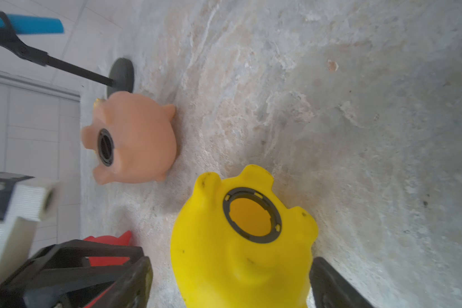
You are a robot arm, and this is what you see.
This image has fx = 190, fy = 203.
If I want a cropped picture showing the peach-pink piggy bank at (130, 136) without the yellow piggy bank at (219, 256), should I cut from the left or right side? Right
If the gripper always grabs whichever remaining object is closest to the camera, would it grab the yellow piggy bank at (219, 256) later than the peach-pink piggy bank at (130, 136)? No
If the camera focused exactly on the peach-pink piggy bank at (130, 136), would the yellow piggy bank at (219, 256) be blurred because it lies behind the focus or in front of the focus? In front of the focus
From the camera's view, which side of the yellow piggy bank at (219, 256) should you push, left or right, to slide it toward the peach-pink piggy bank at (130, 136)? Right
